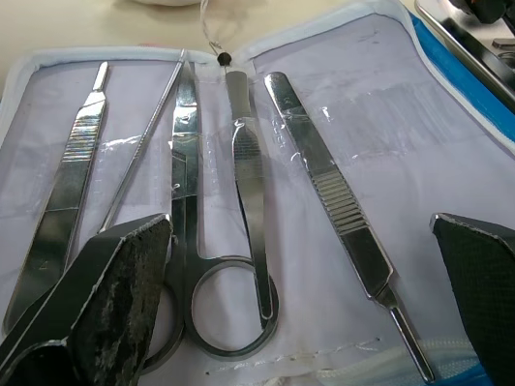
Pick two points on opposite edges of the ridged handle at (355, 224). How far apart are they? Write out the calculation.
Actual span ≈ 1.0 cm
Edges: (336, 234), (367, 219)
Apparent span = sqrt((367 - 336)^2 + (234 - 219)^2) = 34 px
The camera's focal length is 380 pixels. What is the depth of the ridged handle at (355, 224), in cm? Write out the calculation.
Distance = focal length * actual span / apparent span = 380 * 1.0 / 34 = 11.2 cm
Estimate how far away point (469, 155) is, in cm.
12.0
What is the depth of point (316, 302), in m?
0.09
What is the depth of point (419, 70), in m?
0.15
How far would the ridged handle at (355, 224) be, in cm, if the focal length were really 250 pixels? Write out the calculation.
Distance = focal length * actual span / apparent span = 250 * 1.0 / 34 = 7.4 cm
